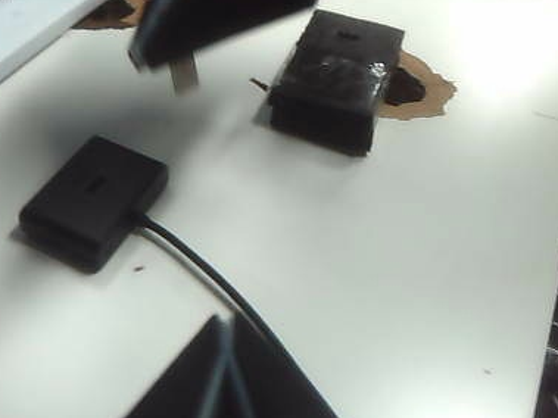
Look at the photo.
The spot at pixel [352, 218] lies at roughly 39 cm from the camera.
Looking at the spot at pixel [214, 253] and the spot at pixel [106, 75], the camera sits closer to the spot at pixel [214, 253].
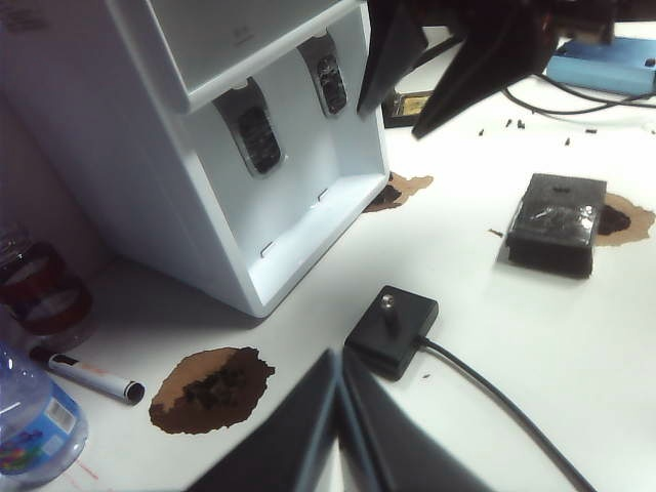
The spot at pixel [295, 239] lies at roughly 49 cm from the camera.
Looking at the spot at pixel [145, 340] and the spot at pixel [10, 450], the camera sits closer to the spot at pixel [10, 450].
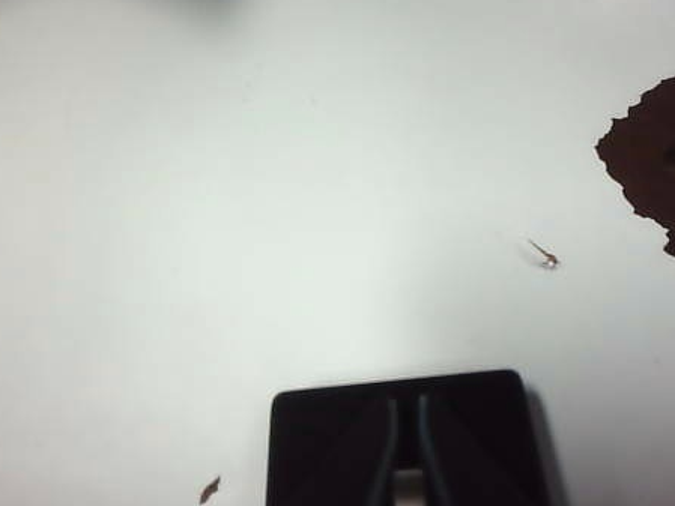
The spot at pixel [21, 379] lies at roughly 15 cm from the camera.
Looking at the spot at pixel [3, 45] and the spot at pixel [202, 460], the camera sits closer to the spot at pixel [202, 460].
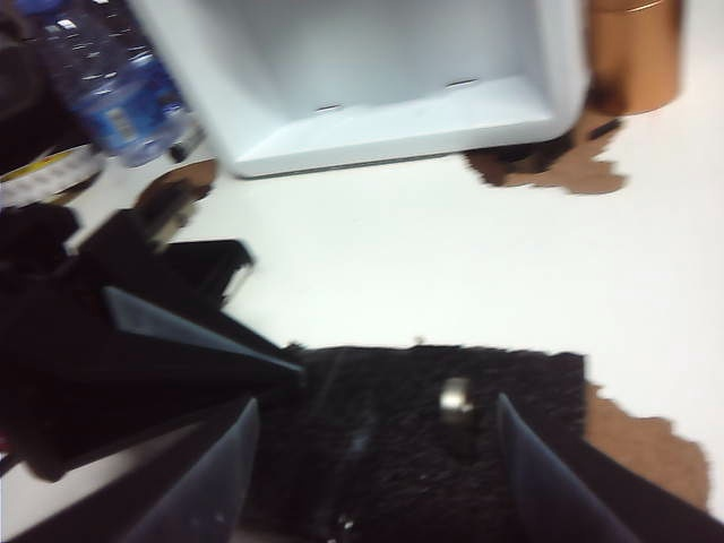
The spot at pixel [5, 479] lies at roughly 24 cm from the camera.
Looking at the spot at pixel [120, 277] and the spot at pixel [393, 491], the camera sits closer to the spot at pixel [393, 491].
